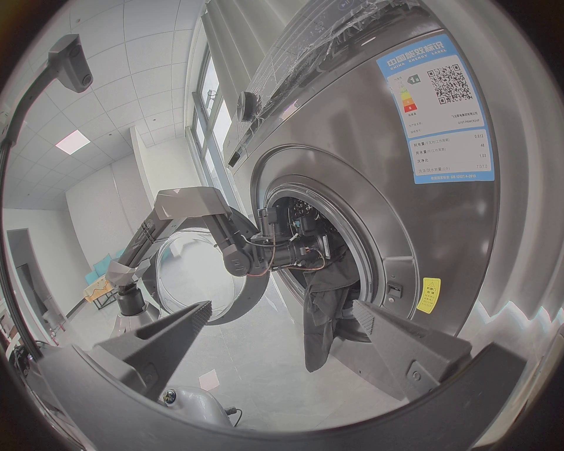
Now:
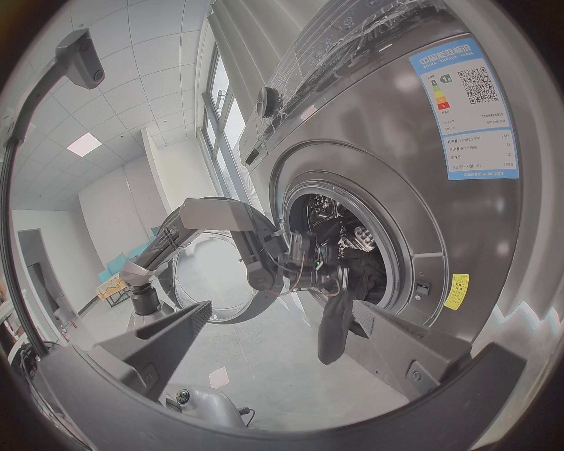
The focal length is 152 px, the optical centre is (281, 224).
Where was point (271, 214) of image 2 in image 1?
[253, 216]
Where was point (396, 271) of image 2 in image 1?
[368, 273]
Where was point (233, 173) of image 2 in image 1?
[220, 173]
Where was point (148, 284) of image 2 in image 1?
[133, 284]
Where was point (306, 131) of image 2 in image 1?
[281, 135]
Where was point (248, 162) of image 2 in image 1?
[230, 164]
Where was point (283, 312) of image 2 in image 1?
[269, 313]
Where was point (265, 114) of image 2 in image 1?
[244, 119]
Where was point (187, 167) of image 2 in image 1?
[175, 167]
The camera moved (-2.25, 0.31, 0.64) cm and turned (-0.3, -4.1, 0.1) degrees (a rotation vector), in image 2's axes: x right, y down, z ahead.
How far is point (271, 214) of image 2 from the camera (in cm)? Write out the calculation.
In image 1: (253, 216)
Lens distortion: small
With the camera's turn undone = (253, 216) rotated by (0.3, 4.1, -0.1) degrees = (264, 215)
Shift in x = 264 − 271 = -7 px, too small to triangulate
Depth by eye ≈ 48.9 cm
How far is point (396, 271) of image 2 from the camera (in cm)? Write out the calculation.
In image 1: (368, 273)
Lens distortion: too large to triangulate
Depth by eye ≈ 17.5 cm
